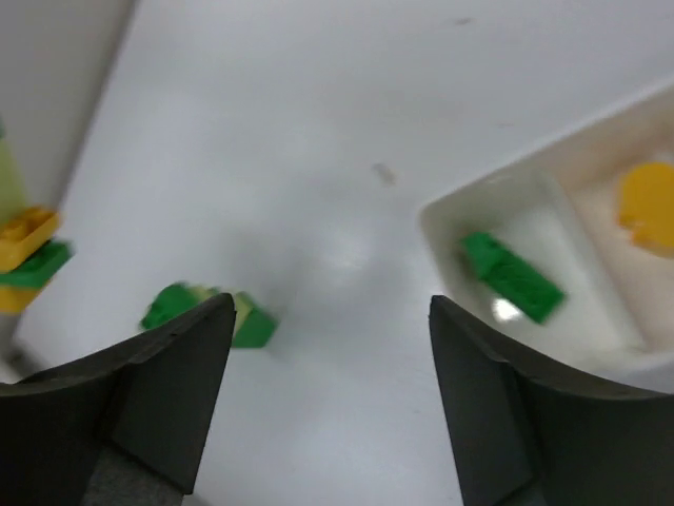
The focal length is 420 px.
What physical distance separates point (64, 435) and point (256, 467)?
400 mm

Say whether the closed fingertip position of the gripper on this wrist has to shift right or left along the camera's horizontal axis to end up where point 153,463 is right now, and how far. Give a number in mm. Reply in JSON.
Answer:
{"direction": "left", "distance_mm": 37}

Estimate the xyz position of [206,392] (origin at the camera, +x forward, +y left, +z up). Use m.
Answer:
(0.123, 0.042, -0.042)

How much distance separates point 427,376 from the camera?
0.353m

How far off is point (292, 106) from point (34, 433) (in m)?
0.467

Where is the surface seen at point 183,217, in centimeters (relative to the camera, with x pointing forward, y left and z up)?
(53.0, 20.9, 4.1)

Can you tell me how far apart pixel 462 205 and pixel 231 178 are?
30.9 cm

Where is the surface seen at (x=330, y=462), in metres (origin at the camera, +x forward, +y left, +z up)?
(0.378, 0.015, -0.195)

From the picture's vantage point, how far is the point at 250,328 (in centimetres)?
39.6

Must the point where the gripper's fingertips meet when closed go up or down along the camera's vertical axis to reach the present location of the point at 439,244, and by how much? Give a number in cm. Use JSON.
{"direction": "up", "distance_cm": 2.3}

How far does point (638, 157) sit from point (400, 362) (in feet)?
0.805

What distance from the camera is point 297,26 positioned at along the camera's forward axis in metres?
0.503

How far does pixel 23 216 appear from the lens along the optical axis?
203 millimetres

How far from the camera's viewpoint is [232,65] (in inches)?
21.40

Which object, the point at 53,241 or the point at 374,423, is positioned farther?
the point at 374,423

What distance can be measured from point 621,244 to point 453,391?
0.258 metres

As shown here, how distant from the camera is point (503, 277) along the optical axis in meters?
0.302

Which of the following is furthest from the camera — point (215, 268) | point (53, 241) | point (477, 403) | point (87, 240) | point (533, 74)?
point (87, 240)

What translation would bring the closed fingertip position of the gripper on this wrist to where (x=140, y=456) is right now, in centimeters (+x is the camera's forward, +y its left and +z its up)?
(-6.5, 3.7, -2.4)

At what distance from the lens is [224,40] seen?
560 millimetres

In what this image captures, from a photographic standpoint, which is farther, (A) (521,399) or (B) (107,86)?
(B) (107,86)

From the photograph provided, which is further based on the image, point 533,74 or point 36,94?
point 36,94

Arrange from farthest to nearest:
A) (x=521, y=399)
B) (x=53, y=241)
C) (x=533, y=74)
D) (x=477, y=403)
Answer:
(x=533, y=74) → (x=53, y=241) → (x=477, y=403) → (x=521, y=399)

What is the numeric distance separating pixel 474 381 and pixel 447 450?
27.7 cm

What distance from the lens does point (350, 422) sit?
37.6 cm

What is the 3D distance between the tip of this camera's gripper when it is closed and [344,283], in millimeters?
257

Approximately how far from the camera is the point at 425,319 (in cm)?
36.3
